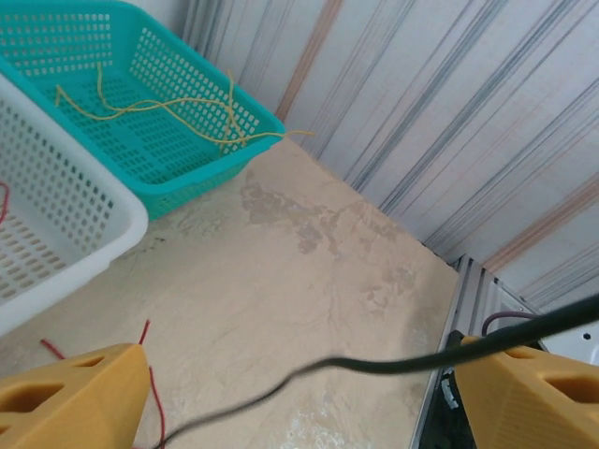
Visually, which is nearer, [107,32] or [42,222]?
[42,222]

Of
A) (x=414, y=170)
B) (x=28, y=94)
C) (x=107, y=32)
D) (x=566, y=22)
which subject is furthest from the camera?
(x=414, y=170)

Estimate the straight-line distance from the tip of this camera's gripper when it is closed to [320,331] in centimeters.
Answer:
37.7

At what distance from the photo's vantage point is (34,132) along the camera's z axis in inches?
13.84

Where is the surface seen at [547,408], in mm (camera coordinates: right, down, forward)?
(43, 32, 61)

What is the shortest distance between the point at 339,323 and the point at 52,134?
383mm

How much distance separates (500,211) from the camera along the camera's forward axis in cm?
65.2

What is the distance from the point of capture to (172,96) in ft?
1.955

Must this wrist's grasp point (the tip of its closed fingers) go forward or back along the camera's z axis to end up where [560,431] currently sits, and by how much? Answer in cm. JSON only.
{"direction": "back", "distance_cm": 3.5}

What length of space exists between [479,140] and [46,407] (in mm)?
682

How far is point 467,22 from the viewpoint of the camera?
1.820ft

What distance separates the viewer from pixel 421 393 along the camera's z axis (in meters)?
0.460

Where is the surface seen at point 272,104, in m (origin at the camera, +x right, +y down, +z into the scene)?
(-0.049, -0.254, 0.784)

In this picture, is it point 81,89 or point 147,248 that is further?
point 81,89

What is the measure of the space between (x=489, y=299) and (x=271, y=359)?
453 millimetres

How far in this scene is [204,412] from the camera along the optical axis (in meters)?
0.340

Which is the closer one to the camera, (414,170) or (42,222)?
(42,222)

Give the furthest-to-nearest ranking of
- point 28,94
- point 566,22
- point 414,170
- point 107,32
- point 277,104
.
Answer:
point 277,104
point 414,170
point 107,32
point 566,22
point 28,94

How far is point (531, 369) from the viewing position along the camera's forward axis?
0.236 feet

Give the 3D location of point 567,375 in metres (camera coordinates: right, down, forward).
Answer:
(0.053, 0.030, 0.071)

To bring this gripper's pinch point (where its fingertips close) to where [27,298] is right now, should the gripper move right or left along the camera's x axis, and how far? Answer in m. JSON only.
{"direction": "left", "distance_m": 0.180}

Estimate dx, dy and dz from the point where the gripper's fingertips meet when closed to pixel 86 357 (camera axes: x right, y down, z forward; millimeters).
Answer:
(-49, -3, -11)

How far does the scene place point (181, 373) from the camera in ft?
1.160

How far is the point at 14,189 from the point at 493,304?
2.398 feet

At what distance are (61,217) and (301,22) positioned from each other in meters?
0.542

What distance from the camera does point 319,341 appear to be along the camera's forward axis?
0.445m

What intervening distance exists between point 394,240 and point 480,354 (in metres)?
0.583
